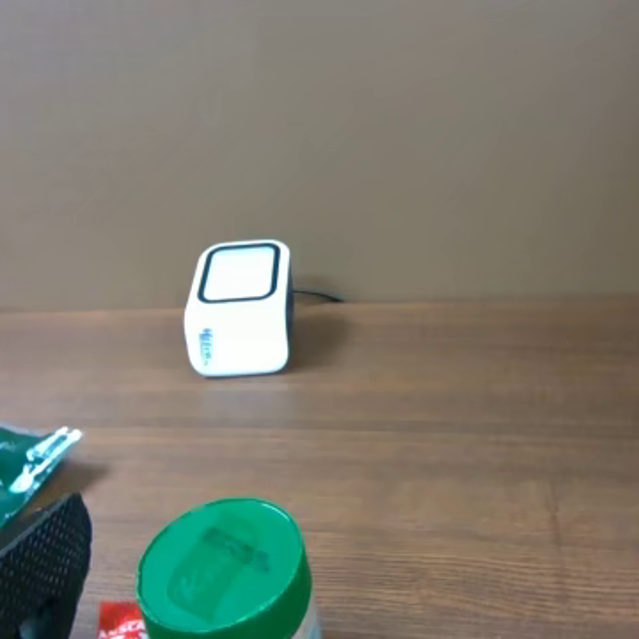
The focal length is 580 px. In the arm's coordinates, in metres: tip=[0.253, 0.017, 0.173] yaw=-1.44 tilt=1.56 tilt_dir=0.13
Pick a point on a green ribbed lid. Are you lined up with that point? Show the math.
Green ribbed lid: pixel (224, 583)
Going straight down, the gripper lands: below the picture
Gap right in the picture ≈ -0.060 m
Gap up in the picture ≈ 0.080 m
Picture right, in the arm's axes = (cos(yaw), sin(yaw)) = (cos(-1.44), sin(-1.44)) = (0.130, -0.991)
Picture up, in the arm's axes = (-sin(yaw), cos(yaw)) = (0.991, 0.130)
Move = gap right * picture right + gap up * picture up = -0.060 * (0.130, -0.991) + 0.080 * (0.991, 0.130) = (0.071, 0.070) m
Target = tip + move = (0.253, 0.017) + (0.071, 0.070) = (0.324, 0.087) m
Distance to move = sqrt(0.071^2 + 0.070^2) = 0.100 m
Lined up (within 0.02 m)? 0.100 >= 0.02, so no
